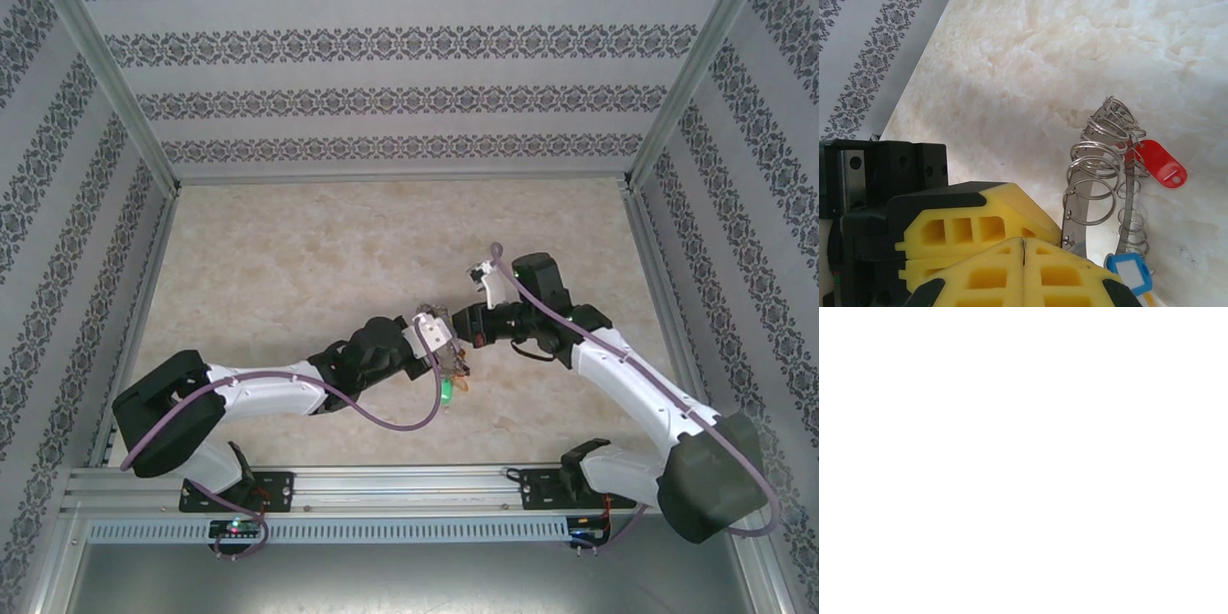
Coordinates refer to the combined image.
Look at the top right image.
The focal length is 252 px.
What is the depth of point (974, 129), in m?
0.41
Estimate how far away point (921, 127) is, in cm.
52.4
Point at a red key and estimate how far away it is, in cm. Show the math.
Location: (1161, 165)
Edges: (1142, 146), (1182, 185)
Apparent span = sqrt((1182 - 1142)**2 + (185 - 146)**2) = 56 px
Actual span ~ 4.6 cm
Depth = focal length * actual span / apparent span = 252 * 4.6 / 56 = 20.7 cm
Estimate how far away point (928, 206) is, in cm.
10.3
